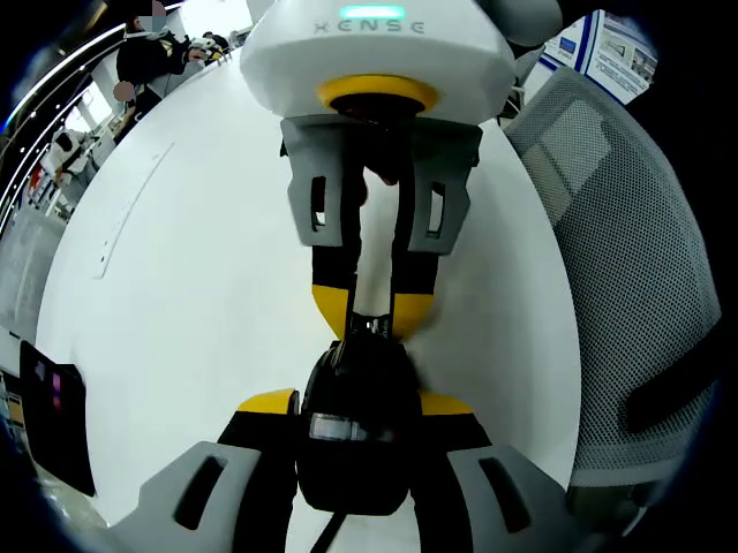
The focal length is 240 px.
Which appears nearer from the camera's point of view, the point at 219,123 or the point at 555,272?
the point at 555,272

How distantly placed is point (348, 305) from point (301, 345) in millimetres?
55

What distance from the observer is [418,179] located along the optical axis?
0.10 metres

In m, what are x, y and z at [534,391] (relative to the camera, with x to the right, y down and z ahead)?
(0.135, 0.087, 0.142)

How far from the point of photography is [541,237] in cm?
19.1

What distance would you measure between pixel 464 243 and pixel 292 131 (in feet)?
0.53

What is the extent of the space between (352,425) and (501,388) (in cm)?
13.6

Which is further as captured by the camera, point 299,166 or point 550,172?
point 550,172

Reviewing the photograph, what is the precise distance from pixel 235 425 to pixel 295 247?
0.507ft

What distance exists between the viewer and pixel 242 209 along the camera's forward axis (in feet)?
0.73

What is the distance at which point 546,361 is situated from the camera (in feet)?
0.49

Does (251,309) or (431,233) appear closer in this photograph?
(431,233)

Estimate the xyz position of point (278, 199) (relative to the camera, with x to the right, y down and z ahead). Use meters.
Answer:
(-0.084, -0.080, 0.223)

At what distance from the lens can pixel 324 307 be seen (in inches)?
5.43

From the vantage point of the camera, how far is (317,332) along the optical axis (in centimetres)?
17.0

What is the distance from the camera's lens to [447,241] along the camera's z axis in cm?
11.4

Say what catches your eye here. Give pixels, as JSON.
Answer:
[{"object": "grey mesh chair", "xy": [623, 264]}]

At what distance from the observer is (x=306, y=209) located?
11.2 centimetres
